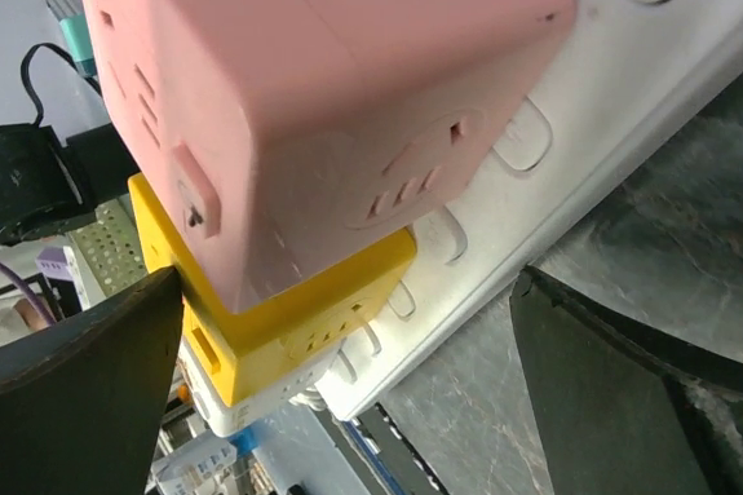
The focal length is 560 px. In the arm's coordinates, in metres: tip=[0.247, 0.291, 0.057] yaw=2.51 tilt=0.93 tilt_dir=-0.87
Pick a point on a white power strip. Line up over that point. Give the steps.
White power strip: pixel (742, 1)
Spot straight below the gripper: (347, 276)
Error right in the image: about 0.052 m
Error up in the image: about 0.080 m
Image right, in the arm's axes = (cos(yaw), sin(yaw)) = (cos(2.51), sin(2.51)) = (-0.807, 0.590)
Image up, in the arm's axes = (-sin(yaw), cos(yaw)) = (-0.590, -0.807)
Move = error right * image right + error up * image up = 0.052 * (-0.807, 0.590) + 0.080 * (-0.590, -0.807) = (-0.089, -0.034) m
Goal = tip + move = (0.247, 0.291) + (-0.089, -0.034) = (0.158, 0.257) m
Distance to move = sqrt((-0.089)^2 + (-0.034)^2) = 0.095 m
Lined up before moving (within 0.02 m)? 0.095 >= 0.02, so no
